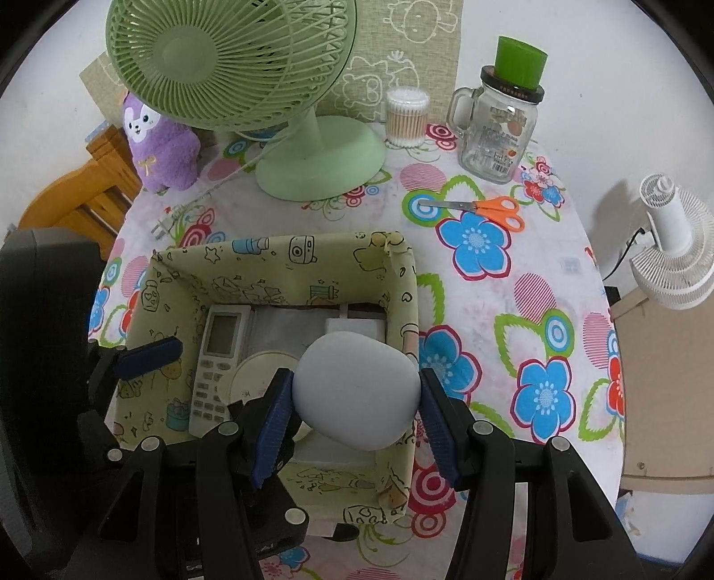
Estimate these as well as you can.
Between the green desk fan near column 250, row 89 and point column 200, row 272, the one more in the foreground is the green desk fan near column 250, row 89.
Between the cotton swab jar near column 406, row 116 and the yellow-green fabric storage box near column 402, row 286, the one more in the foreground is the yellow-green fabric storage box.
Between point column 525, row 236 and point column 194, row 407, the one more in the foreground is point column 194, row 407.
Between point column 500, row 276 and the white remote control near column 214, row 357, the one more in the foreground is the white remote control near column 214, row 357.
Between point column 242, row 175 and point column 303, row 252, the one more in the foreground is point column 303, row 252.
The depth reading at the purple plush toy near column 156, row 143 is 257mm.
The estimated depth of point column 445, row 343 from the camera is 224mm.
